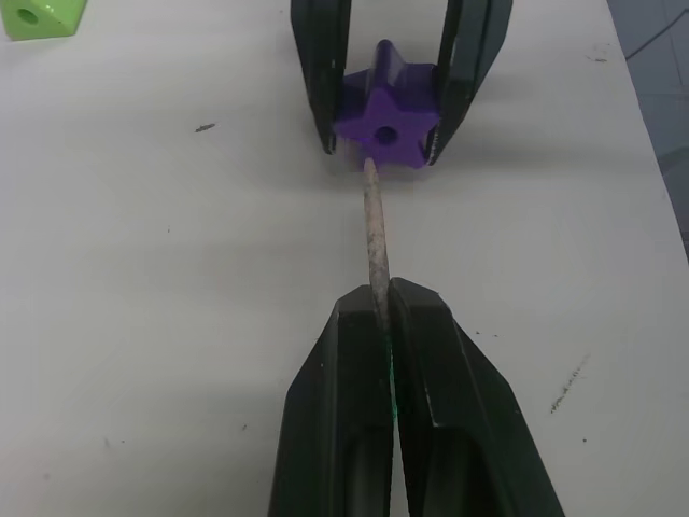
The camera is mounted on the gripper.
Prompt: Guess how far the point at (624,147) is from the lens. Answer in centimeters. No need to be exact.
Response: 14

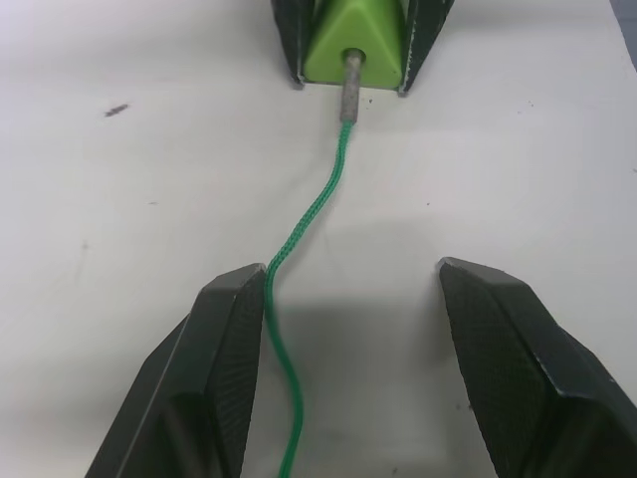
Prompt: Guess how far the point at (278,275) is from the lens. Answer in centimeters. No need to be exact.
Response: 10

